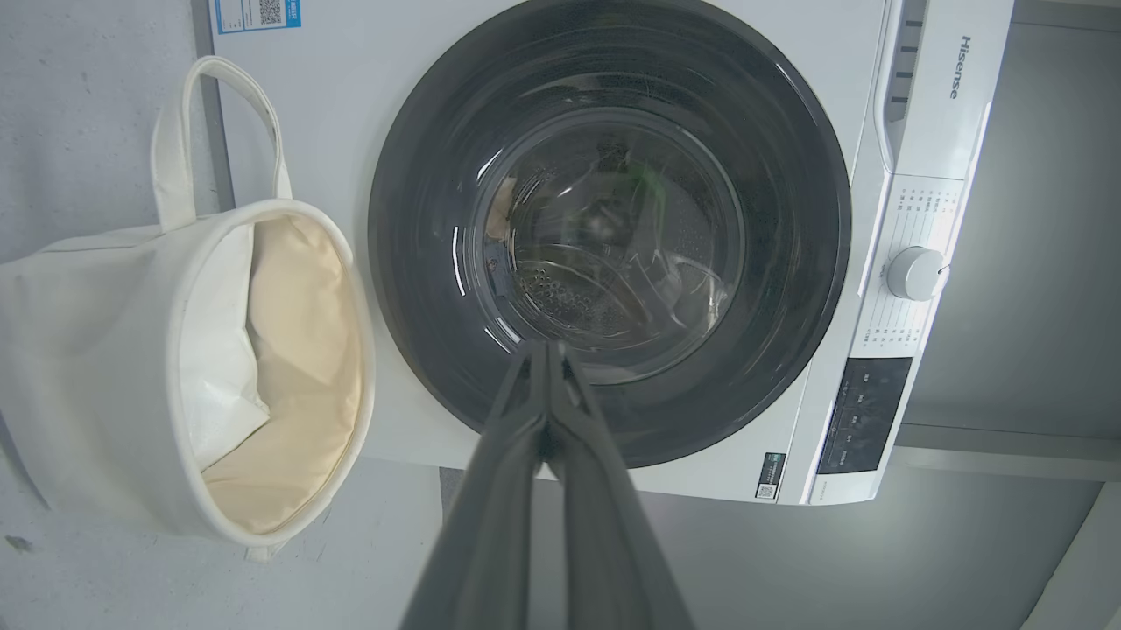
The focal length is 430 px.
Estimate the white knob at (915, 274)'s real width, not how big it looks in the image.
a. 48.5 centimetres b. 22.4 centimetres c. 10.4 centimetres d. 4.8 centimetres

d. 4.8 centimetres

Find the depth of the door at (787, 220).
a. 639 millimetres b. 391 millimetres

b. 391 millimetres

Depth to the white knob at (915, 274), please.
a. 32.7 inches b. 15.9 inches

b. 15.9 inches

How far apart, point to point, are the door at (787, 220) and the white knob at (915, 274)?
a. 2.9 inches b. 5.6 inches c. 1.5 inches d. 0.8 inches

b. 5.6 inches

